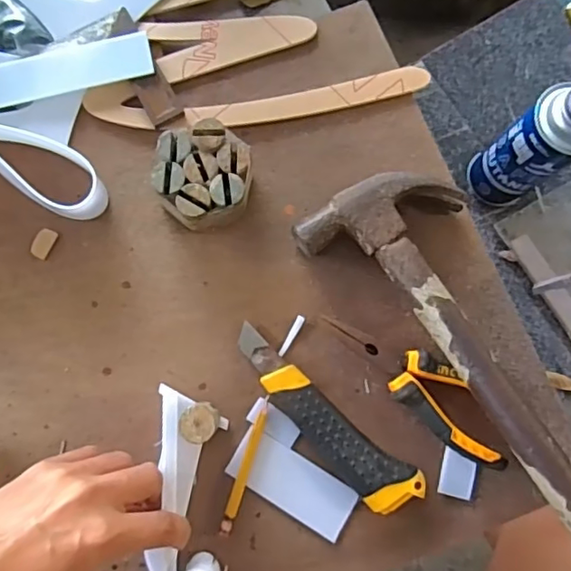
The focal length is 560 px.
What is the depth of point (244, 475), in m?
0.408
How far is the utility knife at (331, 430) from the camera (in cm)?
41.0
